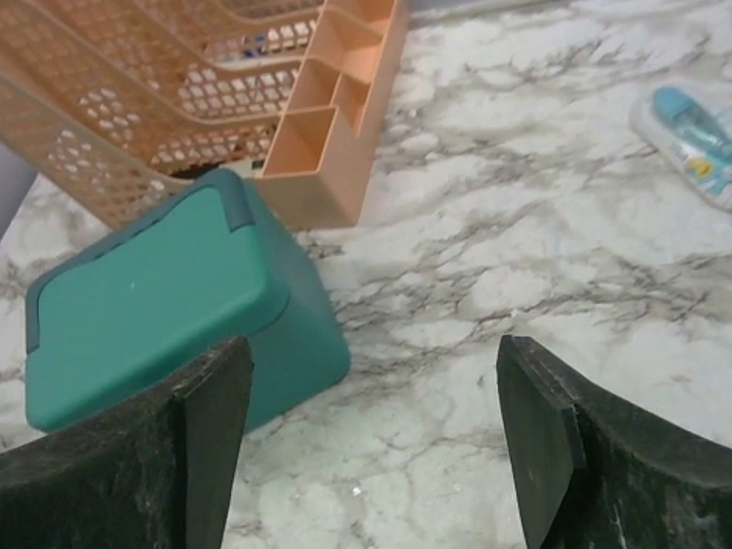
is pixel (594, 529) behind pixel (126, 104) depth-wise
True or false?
false
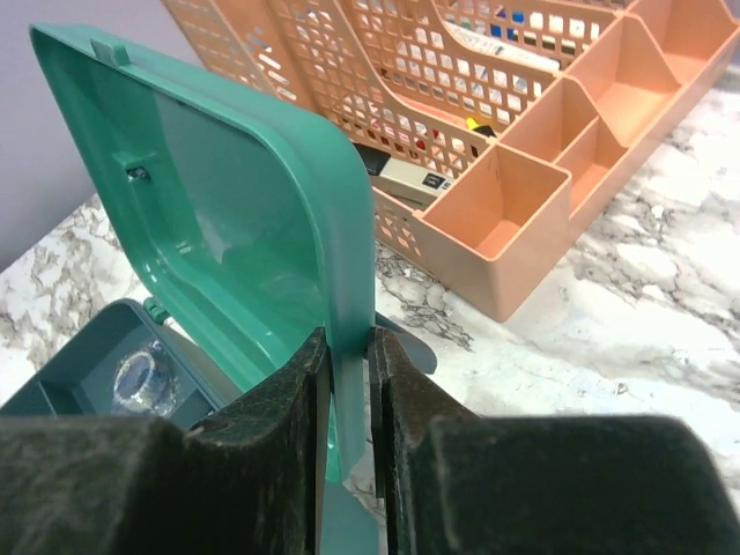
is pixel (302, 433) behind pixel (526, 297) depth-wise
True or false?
false
